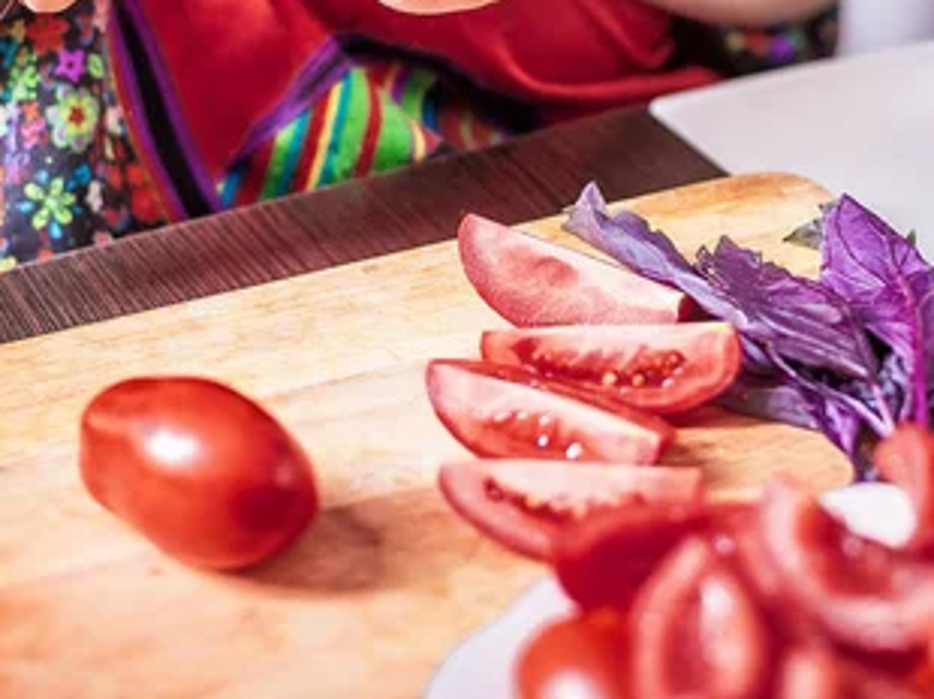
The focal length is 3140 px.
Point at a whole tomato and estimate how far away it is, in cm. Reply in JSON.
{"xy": [197, 471], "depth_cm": 71.7}
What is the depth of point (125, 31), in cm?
94.5
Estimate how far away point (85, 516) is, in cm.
75.1
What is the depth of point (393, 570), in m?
0.736
